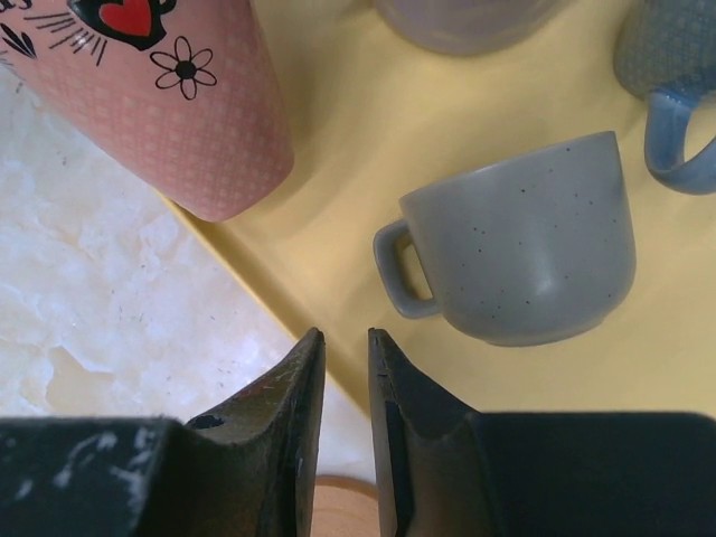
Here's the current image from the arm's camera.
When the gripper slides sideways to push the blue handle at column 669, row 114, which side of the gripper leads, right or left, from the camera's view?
right
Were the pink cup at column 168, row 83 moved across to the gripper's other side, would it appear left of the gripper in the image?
no
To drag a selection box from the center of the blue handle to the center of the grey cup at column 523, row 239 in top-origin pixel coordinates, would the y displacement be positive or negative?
positive
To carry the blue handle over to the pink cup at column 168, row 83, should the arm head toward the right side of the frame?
no
